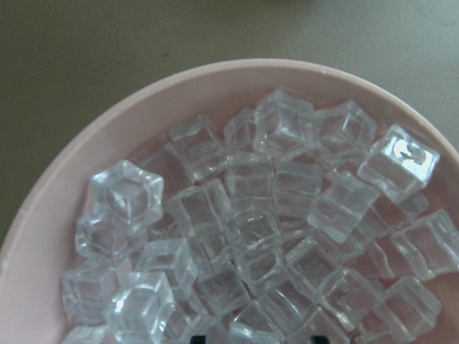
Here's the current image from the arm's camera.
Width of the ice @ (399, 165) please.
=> 2.8 centimetres
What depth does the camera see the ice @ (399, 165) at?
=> 14.5 centimetres
